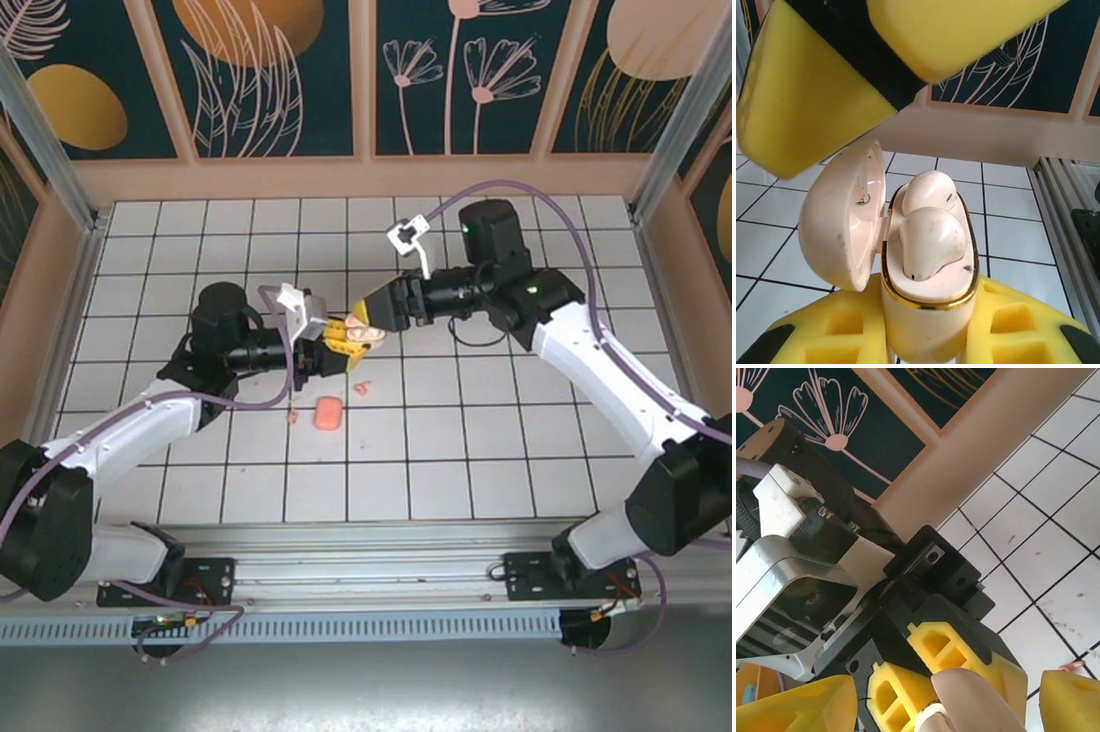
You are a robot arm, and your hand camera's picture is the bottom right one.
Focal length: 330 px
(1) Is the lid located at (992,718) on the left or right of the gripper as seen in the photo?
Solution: For the lid located at (992,718), it's right.
